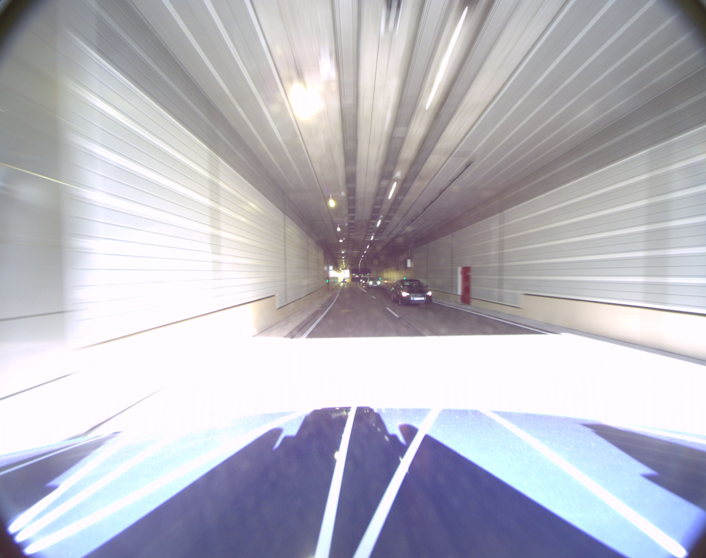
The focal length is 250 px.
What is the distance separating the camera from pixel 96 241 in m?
2.64

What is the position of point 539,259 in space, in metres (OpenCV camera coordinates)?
(5.69, -0.68, 7.60)

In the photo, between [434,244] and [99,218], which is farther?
[434,244]

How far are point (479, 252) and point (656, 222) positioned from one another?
22.2 feet

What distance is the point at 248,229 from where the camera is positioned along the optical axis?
6444 mm

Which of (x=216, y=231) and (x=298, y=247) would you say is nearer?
(x=216, y=231)

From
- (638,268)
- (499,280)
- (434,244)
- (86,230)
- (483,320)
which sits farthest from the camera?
(434,244)

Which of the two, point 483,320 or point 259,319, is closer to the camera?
point 259,319

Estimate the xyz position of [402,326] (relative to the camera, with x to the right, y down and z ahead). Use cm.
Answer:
(164, 152, 837)

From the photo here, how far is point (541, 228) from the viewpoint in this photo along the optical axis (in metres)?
7.51

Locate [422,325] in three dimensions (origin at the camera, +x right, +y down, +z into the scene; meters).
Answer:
(2.34, 1.49, 8.54)

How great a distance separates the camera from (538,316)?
7.73 meters

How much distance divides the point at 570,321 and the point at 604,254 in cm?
190

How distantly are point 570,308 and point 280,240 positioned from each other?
9152 mm

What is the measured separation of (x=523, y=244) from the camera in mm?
8396

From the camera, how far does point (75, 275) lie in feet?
8.03

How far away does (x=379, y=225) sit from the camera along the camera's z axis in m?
15.7

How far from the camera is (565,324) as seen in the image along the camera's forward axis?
668 centimetres

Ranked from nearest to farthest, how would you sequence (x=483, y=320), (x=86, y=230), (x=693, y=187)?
(x=86, y=230) < (x=693, y=187) < (x=483, y=320)

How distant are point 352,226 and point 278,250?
7489 millimetres

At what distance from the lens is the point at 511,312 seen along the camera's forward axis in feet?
29.7

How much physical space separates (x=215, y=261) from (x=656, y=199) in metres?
8.50

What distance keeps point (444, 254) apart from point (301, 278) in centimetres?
919
